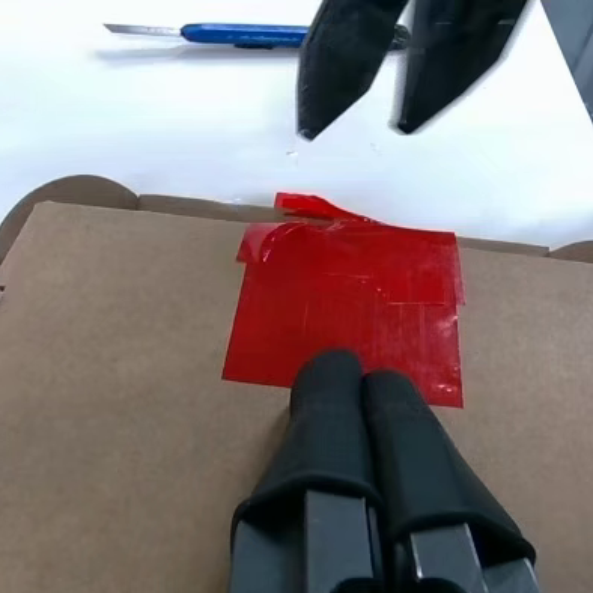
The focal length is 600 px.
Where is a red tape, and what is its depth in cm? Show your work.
Pixel: (358, 285)
Endpoints: (242, 285), (456, 310)
Apparent span = sqrt((456 - 242)^2 + (310 - 285)^2) = 215 px
Physical span ≈ 4.6 cm
Distance = focal length * physical span / apparent span = 600 * 4.6 / 215 = 12.8 cm
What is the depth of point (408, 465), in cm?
7.0
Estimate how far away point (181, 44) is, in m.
0.310
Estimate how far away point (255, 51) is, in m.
0.308
